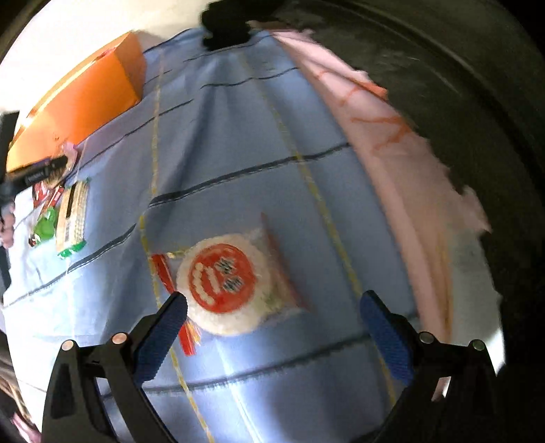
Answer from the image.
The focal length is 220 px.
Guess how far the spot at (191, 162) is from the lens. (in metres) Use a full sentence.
From where the picture was taken, the spot at (191, 162) is about 0.200 m away.

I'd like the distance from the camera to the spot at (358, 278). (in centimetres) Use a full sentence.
The estimated depth of the spot at (358, 278) from the camera is 15.0 cm.

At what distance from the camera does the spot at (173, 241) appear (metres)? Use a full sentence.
The camera is separated from the spot at (173, 241) by 0.169 m.

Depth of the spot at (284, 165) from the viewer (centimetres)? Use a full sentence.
In this image, the depth of the spot at (284, 165) is roughly 19.1 cm.

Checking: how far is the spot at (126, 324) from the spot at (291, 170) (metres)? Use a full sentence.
Between the spot at (126, 324) and the spot at (291, 170), the distance is 0.205 m.

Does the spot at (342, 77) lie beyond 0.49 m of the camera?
nope

